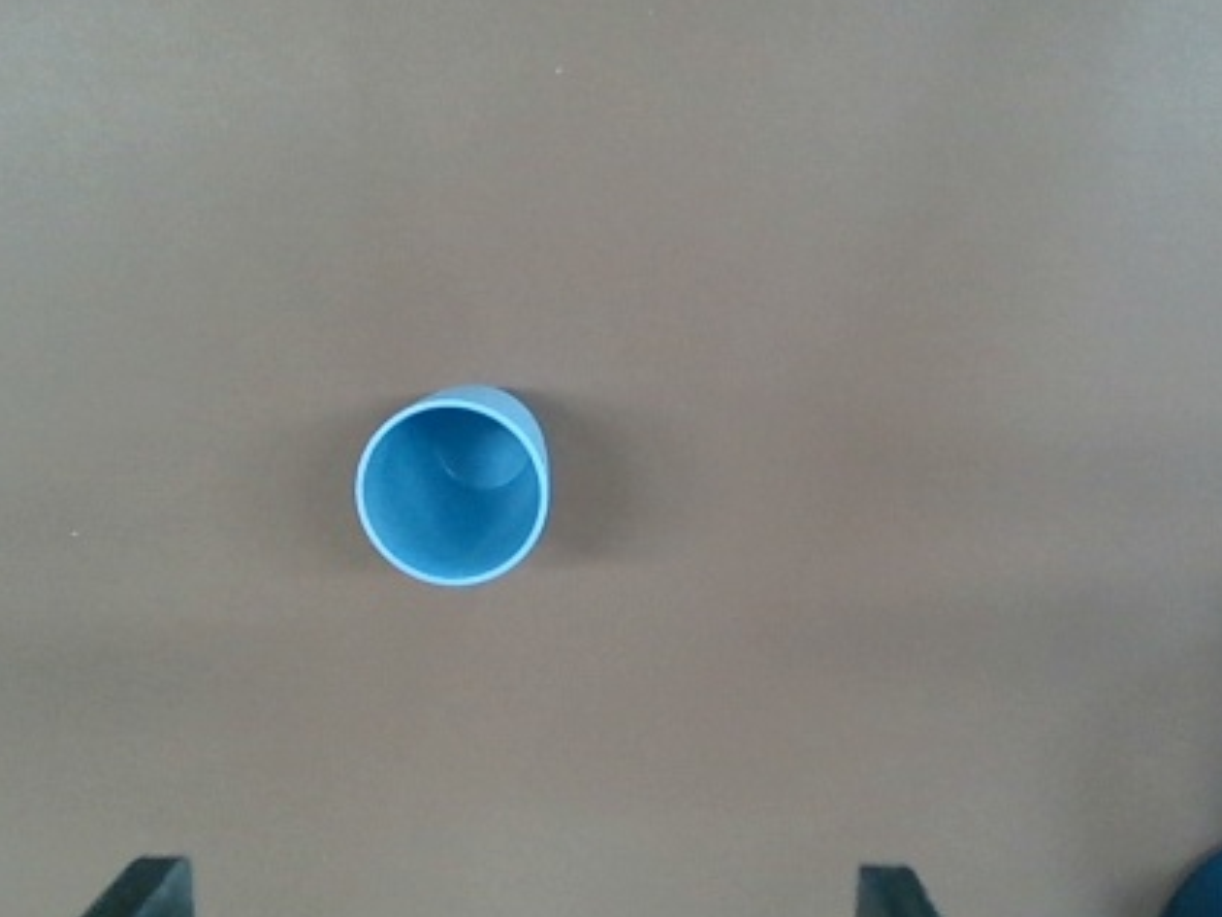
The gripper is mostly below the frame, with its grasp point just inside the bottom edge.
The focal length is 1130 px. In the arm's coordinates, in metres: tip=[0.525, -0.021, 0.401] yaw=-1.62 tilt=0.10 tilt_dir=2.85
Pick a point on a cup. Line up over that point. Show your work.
Cup: pixel (458, 470)
Going straight down, the gripper lands at: (598, 430)
Offset right in the picture: about -0.069 m
Offset up in the picture: about -0.017 m
Picture right, in the arm's axes = (cos(yaw), sin(yaw)) = (cos(-1.62), sin(-1.62)) = (-0.049, -0.999)
Picture up, in the arm's axes = (-sin(yaw), cos(yaw)) = (0.999, -0.049)
Move = offset right * picture right + offset up * picture up = -0.069 * (-0.049, -0.999) + (-0.017) * (0.999, -0.049) = (-0.014, 0.070) m
Goal = tip + move = (0.525, -0.021) + (-0.014, 0.070) = (0.511, 0.049) m
Length of the move = sqrt((-0.014)^2 + 0.070^2) = 0.071 m
Lined up before the move (within 0.02 m)? 0.071 >= 0.02, so no
